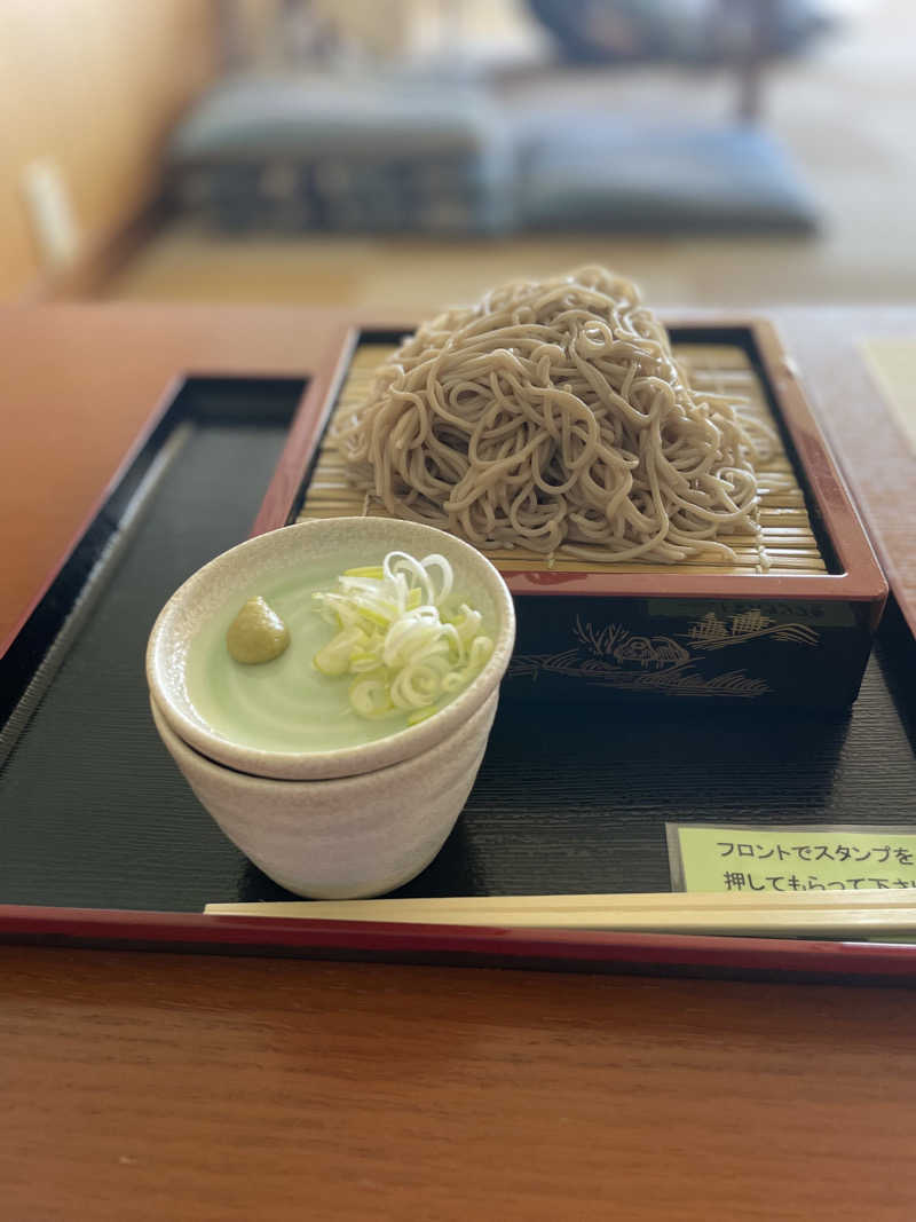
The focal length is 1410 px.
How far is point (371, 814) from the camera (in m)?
0.352
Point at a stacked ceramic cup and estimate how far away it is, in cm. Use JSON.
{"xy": [337, 786], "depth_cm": 34.3}
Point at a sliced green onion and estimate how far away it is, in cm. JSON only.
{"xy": [401, 636], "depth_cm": 36.9}
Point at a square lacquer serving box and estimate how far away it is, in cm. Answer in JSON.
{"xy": [662, 604], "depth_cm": 42.6}
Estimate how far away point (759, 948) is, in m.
0.374
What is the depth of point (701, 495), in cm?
46.4
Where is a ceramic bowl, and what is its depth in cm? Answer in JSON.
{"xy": [278, 566], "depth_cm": 41.2}
